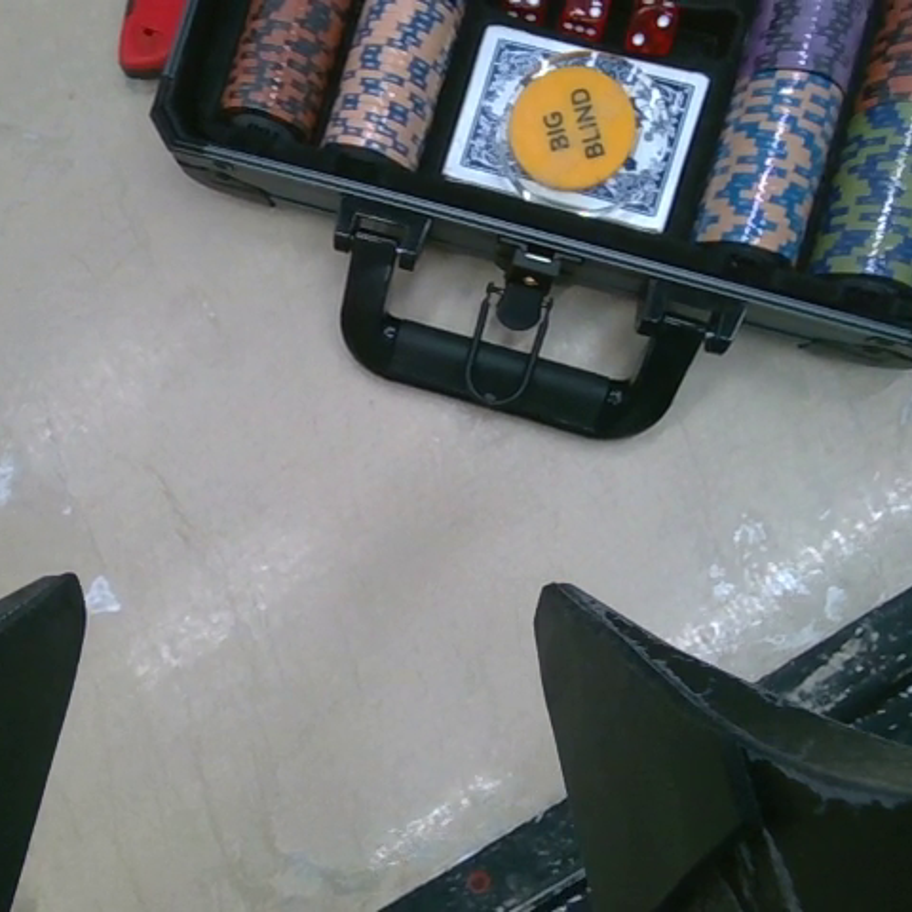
width (the yellow round disc near 570,128) = 4.9 cm
the case handle near 418,356 distance from viewpoint = 33.8 cm
